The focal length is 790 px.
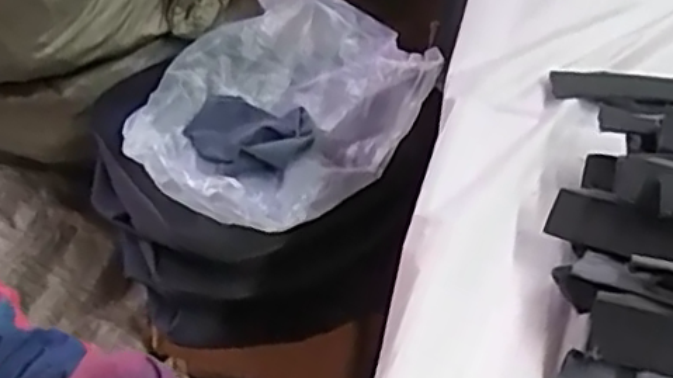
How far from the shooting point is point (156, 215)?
0.970 m

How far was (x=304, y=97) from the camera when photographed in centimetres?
110.6

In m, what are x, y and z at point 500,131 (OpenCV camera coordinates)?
(0.147, -0.052, 0.713)

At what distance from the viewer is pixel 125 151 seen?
99.4cm

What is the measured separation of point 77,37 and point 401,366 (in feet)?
2.509

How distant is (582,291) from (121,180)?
0.664 metres

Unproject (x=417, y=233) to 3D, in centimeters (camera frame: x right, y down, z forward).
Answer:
(6.2, 3.4, 61.0)

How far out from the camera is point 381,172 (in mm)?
1031

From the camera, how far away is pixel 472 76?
0.771m

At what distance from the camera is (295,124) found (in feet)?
3.414

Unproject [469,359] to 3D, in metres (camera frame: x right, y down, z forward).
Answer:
(0.089, 0.113, 0.534)

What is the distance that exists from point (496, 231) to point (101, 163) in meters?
0.628

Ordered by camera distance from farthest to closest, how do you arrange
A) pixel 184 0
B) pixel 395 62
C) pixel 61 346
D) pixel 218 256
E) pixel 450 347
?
1. pixel 184 0
2. pixel 395 62
3. pixel 218 256
4. pixel 450 347
5. pixel 61 346

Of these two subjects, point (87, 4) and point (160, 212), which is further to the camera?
point (87, 4)

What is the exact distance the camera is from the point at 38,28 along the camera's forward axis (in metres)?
1.041

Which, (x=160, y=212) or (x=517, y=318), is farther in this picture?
(x=160, y=212)

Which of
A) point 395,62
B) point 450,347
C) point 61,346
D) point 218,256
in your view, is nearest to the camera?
point 61,346

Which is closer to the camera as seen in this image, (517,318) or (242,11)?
(517,318)

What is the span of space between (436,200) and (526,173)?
8.0 centimetres

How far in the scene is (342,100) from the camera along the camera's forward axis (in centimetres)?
105.8

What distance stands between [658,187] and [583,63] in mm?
261

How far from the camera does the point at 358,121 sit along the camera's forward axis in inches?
41.40

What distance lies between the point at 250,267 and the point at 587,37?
0.453 metres
